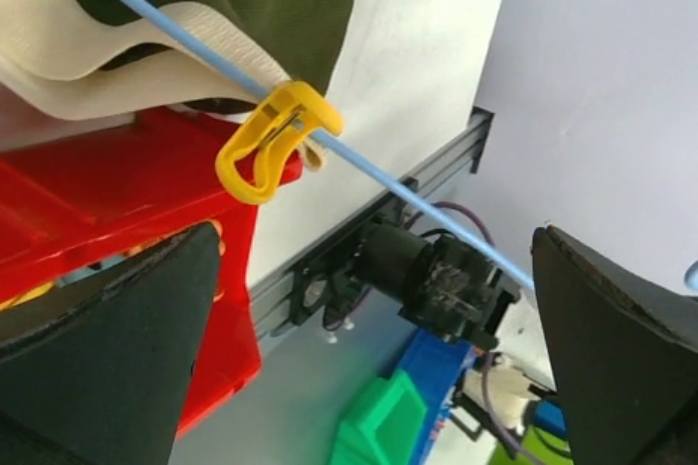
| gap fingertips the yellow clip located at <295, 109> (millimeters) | 42 |
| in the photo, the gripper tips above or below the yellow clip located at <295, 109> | below |
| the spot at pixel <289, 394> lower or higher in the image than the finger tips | lower |
